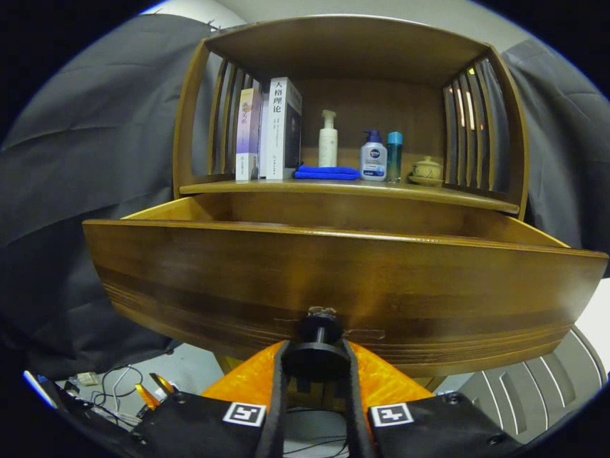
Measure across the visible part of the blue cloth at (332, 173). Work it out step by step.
True span ≈ 13.2 cm
Edge pixels: (293, 172), (359, 174)
Span in pixels = √((359 - 293)² + (174 - 172)²) = 66 px
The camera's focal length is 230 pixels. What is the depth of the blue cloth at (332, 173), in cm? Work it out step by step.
Distance = focal length × true span / span in pixels = 230 × 13.2 / 66 = 46.0 cm
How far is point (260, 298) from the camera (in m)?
0.149
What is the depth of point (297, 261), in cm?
13.6
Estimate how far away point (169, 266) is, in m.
0.150
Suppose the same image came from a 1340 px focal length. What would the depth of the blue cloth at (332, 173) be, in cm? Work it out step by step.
Distance = focal length × true span / span in pixels = 1340 × 13.2 / 66 = 268.0 cm
